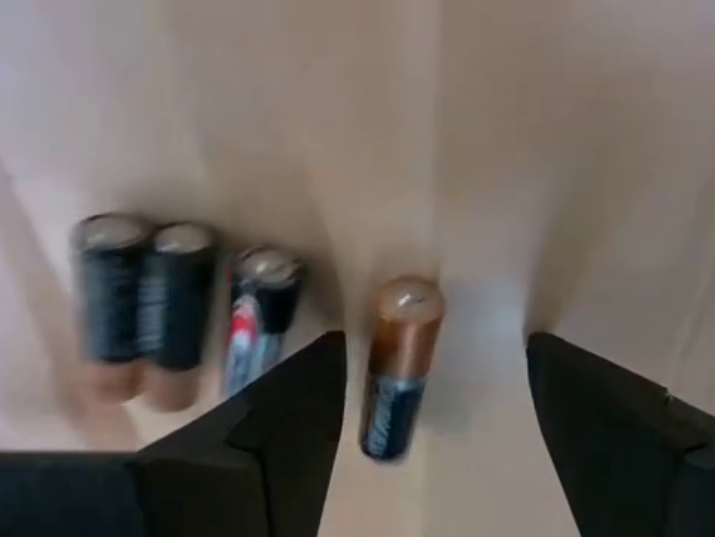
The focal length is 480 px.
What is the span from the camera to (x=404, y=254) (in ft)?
0.33

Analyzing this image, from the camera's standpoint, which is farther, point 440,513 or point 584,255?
point 440,513

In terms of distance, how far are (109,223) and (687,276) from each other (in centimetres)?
11.6

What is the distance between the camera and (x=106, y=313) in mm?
102

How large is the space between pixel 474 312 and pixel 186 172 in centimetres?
6.6

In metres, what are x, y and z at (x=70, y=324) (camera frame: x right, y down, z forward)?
(-0.073, 0.014, 0.130)

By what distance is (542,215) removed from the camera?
0.09 metres

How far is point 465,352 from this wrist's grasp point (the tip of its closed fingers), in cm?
0.7

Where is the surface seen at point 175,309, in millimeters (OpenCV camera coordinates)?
(-36, 8, 100)

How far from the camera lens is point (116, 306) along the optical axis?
10.1 cm

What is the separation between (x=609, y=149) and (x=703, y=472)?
0.173 feet

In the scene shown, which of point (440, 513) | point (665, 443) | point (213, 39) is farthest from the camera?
point (440, 513)

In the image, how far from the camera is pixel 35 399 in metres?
0.15

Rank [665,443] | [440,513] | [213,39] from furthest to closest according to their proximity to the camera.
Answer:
[440,513] → [213,39] → [665,443]

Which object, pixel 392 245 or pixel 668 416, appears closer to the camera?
pixel 668 416

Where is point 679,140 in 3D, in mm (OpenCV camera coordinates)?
(55, -22, 77)

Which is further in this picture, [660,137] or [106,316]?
[106,316]

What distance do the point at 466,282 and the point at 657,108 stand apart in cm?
4.7

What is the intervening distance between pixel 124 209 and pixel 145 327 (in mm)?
25

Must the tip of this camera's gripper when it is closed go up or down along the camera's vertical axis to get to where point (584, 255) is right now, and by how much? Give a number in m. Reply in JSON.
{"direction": "up", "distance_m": 0.023}

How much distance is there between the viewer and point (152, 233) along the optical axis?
0.10 m

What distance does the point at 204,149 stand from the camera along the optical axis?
0.09 m

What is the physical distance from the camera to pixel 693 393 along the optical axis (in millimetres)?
108

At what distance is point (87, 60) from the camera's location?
0.09m

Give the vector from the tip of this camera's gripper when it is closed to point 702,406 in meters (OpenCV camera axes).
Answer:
(0.064, 0.014, 0.002)

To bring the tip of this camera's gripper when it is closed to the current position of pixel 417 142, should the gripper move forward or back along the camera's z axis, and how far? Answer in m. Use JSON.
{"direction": "back", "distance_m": 0.022}

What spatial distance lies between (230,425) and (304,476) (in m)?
0.02
